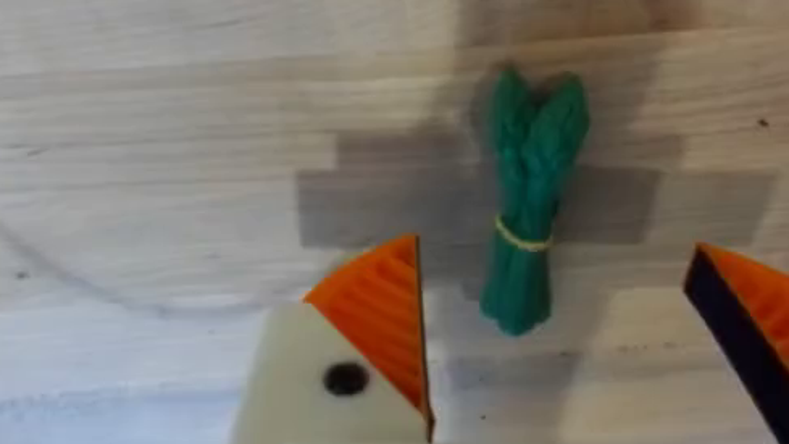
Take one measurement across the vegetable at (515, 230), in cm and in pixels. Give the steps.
Real span ≈ 8.8 cm
Edge pixels: (497, 324), (543, 91)
Apparent span = √((543 - 497)² + (324 - 91)²) = 237 px
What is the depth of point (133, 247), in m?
0.224
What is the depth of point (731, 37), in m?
0.196
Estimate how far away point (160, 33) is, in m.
0.186
